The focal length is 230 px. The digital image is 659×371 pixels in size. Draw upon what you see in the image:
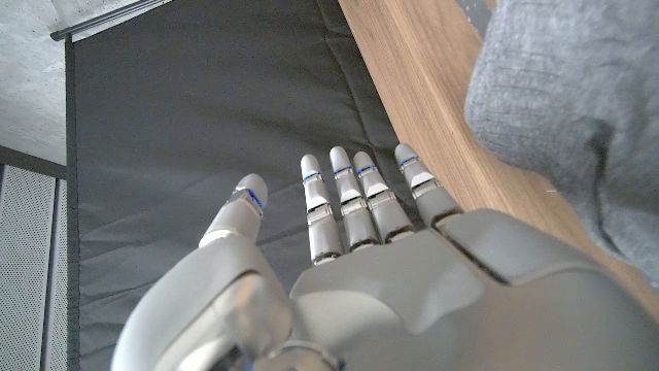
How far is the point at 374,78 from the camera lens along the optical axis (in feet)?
1.558

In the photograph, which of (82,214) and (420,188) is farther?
(82,214)

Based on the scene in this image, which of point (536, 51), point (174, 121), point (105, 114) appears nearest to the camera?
point (536, 51)

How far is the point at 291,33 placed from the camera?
557 millimetres

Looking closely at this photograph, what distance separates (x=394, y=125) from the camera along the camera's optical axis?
43.5cm

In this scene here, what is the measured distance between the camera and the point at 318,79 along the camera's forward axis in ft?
1.688

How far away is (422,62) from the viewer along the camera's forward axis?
0.275 m

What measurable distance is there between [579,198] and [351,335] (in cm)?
12.6

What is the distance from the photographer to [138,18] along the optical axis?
0.686 metres

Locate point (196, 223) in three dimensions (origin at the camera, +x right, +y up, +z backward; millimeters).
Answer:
(-285, -65, -509)

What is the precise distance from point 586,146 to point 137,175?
2.433 ft

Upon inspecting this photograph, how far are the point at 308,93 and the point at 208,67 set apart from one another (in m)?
0.288

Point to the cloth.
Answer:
(566, 113)

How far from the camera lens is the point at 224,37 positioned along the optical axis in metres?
0.599

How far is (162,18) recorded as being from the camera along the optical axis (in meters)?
0.665

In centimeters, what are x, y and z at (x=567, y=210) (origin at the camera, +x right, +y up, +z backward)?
(16.3, -1.2, -15.4)

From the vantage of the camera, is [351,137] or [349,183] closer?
[349,183]

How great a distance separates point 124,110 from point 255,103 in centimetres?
39.0
